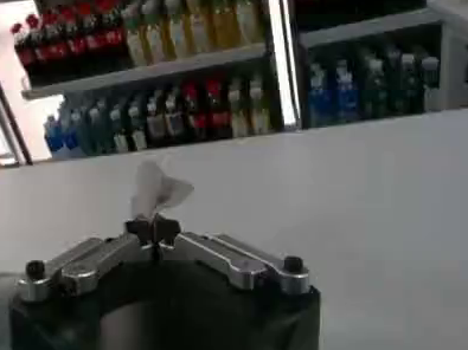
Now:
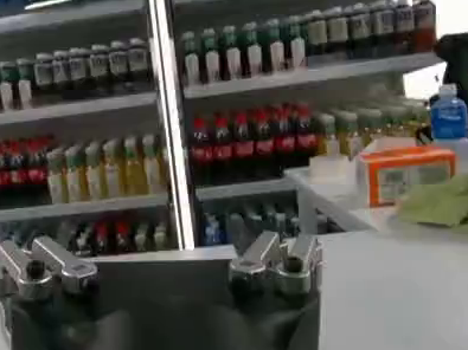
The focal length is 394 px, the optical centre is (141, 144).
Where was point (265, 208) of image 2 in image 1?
[386, 49]
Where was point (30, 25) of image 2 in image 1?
out of view
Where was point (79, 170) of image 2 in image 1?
[160, 27]
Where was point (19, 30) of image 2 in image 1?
out of view
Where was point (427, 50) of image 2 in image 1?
out of view
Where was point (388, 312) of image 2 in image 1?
out of view
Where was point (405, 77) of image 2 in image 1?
out of view
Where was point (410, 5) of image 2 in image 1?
out of view
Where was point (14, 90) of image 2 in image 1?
out of view
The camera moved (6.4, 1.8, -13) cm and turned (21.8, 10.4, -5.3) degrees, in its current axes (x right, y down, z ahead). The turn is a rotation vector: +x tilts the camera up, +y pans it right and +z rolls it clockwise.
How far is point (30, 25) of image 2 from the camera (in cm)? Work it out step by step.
Match in image 1: out of view, so can't triangulate
Estimated depth ≈ 143.2 cm
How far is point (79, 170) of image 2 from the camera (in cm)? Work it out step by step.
Match in image 1: (160, 27)
Lens distortion: small
With the camera's turn undone = (160, 27) rotated by (-21.8, -10.4, 5.3) degrees = (92, 179)
Disparity in x = 92 - 79 = 13 px
Pixels from centre = 92 - 141 = -49 px
Depth = (focal length · move right - pixels from centre · move ahead) / disparity = (394 · 6.4 - (-49) · (-13)) / 13 = (2521.6 - 637) / 13 = 1884.6 / 13 = 145.0 cm
